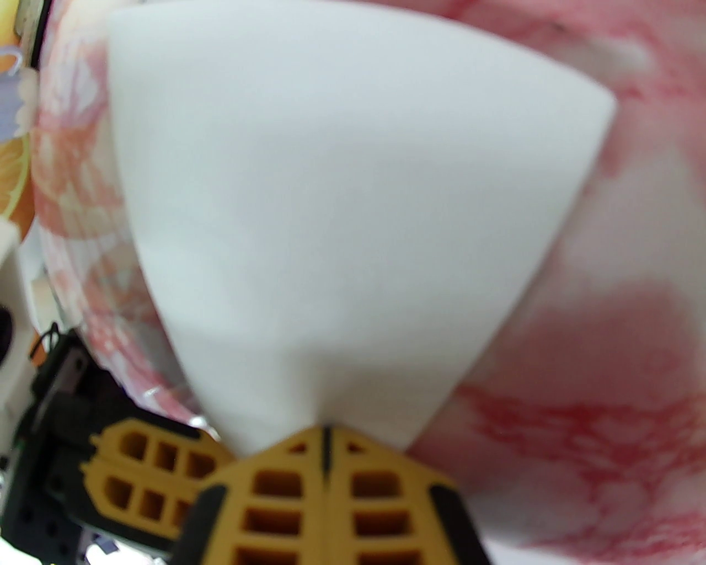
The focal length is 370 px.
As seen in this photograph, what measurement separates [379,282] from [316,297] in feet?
0.050

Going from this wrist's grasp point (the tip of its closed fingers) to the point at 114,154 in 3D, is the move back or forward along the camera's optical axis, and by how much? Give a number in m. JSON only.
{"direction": "forward", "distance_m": 0.044}

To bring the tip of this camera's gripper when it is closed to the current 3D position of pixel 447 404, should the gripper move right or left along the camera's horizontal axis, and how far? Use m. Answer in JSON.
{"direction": "right", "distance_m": 0.021}

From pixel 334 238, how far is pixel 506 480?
6.5 centimetres

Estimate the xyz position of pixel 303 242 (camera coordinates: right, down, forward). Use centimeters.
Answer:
(-0.5, -0.5, 7.2)

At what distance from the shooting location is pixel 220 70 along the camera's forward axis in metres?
0.071

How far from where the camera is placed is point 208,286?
101 millimetres

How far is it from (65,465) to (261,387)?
0.076 meters

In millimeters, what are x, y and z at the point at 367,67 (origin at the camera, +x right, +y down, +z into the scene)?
(6, -32, 53)

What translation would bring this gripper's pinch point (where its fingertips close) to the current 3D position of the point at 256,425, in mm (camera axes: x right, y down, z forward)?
(-27, 4, 22)

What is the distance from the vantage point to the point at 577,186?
0.042 meters

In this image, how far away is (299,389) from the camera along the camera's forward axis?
0.089 m

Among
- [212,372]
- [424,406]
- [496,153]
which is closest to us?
[496,153]

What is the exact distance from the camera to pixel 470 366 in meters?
0.062

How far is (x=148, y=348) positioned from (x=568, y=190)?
190mm

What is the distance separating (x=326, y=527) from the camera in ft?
0.159

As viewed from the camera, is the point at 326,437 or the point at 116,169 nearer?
the point at 326,437

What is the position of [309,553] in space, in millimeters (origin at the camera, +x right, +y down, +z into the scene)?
(-3, 44, 42)

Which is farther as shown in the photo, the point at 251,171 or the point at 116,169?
the point at 116,169

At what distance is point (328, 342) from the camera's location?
0.077 m

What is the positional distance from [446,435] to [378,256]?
0.138ft

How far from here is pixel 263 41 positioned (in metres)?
0.062

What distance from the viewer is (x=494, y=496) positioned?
0.066 meters

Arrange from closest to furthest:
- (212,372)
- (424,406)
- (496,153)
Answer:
(496,153) < (424,406) < (212,372)

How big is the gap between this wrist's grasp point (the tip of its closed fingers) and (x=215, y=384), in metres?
0.053

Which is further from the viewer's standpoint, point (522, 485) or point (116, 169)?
point (116, 169)

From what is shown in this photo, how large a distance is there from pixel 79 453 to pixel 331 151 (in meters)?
0.119
